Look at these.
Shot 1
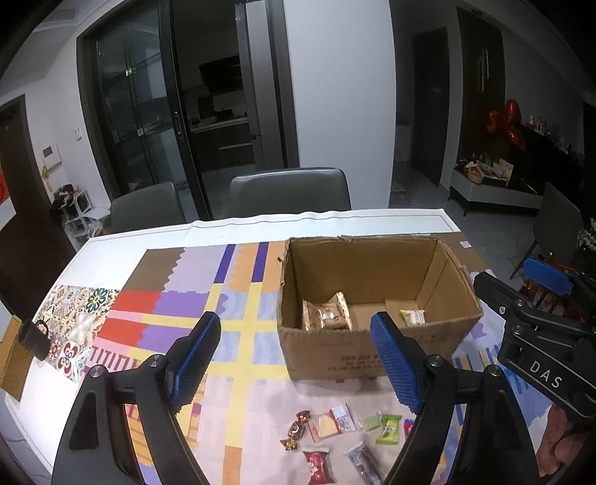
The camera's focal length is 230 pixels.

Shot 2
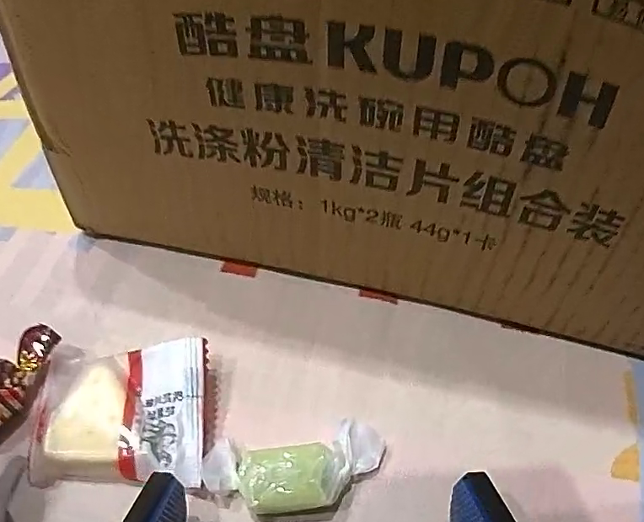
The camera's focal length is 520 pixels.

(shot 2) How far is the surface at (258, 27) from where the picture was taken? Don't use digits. Eleven centimetres.
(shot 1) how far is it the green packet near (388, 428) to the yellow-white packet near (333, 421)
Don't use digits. Eight centimetres.
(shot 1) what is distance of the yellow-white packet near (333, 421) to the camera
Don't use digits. Twenty-four centimetres.
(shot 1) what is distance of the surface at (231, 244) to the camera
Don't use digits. Fifty-eight centimetres.
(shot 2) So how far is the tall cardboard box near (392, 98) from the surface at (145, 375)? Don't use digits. Ten centimetres.
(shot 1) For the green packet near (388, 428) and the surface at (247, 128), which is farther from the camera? The surface at (247, 128).
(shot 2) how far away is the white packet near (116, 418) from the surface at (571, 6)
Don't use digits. Fifteen centimetres.
